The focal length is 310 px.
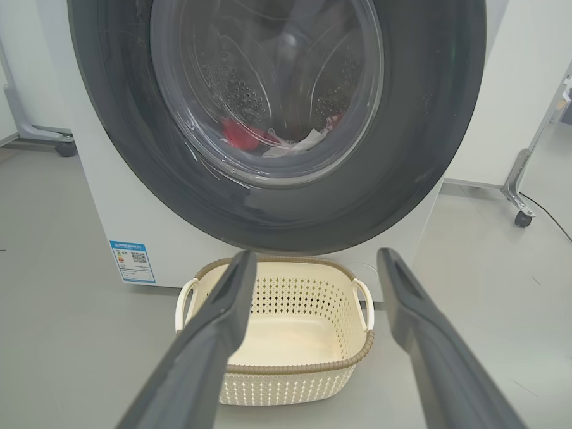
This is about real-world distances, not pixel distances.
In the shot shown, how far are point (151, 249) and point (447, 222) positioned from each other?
899 mm

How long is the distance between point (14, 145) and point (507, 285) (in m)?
1.724

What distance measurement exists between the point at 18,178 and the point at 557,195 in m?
2.093

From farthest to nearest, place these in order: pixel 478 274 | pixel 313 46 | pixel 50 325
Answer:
pixel 478 274 → pixel 50 325 → pixel 313 46

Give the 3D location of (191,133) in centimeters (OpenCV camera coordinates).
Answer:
(-14.3, -12.4, 48.7)

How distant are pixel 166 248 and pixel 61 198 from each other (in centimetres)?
56.1

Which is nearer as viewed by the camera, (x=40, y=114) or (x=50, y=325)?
(x=50, y=325)

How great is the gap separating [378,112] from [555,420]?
0.601 meters

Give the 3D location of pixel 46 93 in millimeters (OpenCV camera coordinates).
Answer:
(-793, -402, 1067)

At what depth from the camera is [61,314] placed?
0.601 metres

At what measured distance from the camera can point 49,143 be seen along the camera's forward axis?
1.210m

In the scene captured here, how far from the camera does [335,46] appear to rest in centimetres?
42.9

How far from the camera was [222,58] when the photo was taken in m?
0.477

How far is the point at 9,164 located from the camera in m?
1.077

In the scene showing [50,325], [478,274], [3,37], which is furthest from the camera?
[3,37]

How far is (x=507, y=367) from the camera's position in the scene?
55.0 centimetres

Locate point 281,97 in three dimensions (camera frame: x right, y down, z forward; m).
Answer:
(-0.006, -0.190, 0.508)

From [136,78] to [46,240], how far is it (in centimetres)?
57.0

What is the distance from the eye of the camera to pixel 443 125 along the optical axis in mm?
351

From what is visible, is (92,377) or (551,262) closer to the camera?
(92,377)

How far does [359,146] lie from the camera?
445mm

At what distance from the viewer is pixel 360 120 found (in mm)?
454

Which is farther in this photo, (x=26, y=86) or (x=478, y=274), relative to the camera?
(x=26, y=86)
